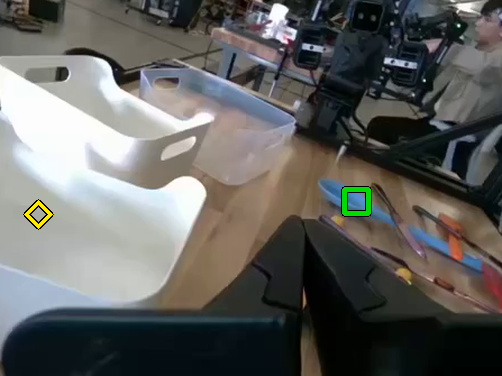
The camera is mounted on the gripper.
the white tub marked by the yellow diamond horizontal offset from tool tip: 20.2cm left
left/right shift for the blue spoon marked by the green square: 11.7cm right
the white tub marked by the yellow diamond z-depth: 30.3cm
